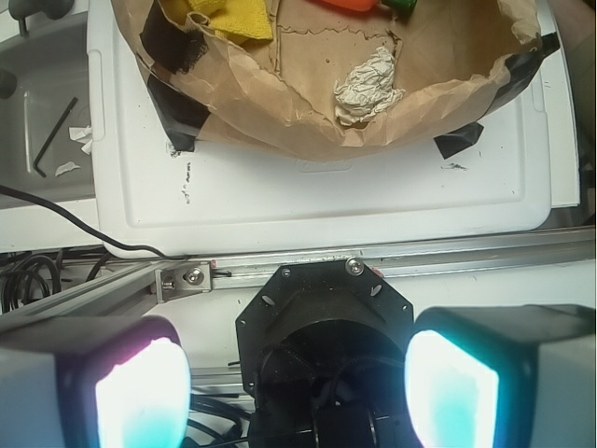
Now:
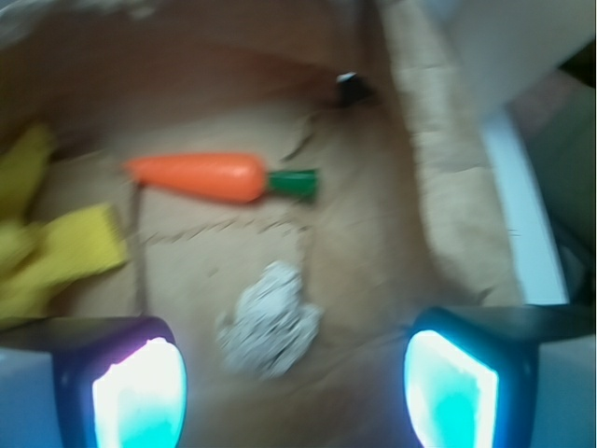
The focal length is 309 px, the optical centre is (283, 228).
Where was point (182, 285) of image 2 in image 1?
[306, 65]
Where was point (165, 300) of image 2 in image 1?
[293, 72]
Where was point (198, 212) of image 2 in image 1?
[322, 17]
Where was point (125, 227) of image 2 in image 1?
[271, 17]
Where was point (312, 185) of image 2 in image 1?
[411, 5]
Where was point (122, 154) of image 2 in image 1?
out of view
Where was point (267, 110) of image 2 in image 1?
out of view
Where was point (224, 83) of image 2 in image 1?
out of view
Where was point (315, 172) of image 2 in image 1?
out of view
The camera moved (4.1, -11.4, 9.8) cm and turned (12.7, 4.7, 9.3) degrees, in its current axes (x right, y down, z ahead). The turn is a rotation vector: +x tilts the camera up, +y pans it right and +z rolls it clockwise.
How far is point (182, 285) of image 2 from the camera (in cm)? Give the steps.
Same point in image 1: (306, 65)
Lens distortion: small
With the camera's turn undone = (306, 65) rotated by (-12.7, -4.7, -9.3) degrees = (261, 145)
Shift in y = 145 − 285 = -140 px
Pixels from centre = 145 − 228 = -83 px
Depth = (focal length × move down − pixels from centre × move ahead) / shift = (309 × (-11.4) − (-83) × 9.8) / (-140) = (-3522.6 − (-813.4)) / (-140) = -2709.2 / (-140) = 19.4 cm
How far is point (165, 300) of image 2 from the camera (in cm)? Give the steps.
Same point in image 1: (293, 72)
Lens distortion: small
With the camera's turn undone = (293, 72) rotated by (-12.7, -4.7, -9.3) degrees = (250, 152)
Shift in y = 152 − 300 = -148 px
Pixels from centre = 152 − 228 = -76 px
Depth = (focal length × move down − pixels from centre × move ahead) / shift = (309 × (-11.4) − (-76) × 9.8) / (-148) = (-3522.6 − (-744.8)) / (-148) = -2777.8 / (-148) = 18.8 cm
